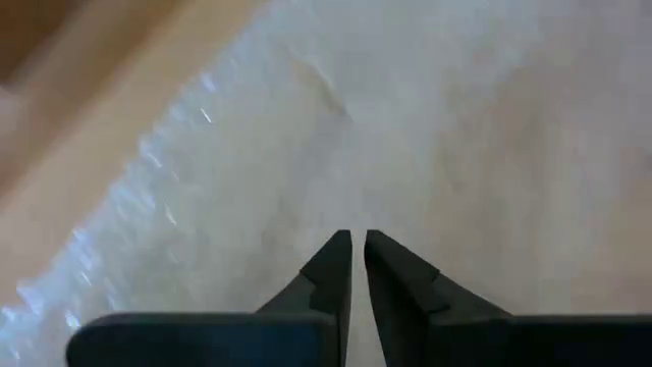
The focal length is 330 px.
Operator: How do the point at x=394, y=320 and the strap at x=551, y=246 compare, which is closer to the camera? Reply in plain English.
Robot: The camera can't see the strap from here.
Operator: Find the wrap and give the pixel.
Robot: x=428, y=122
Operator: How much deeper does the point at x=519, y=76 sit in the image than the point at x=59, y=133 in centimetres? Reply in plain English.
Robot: The point at x=519, y=76 is 8.6 cm farther back.
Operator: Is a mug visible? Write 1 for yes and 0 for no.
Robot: 0
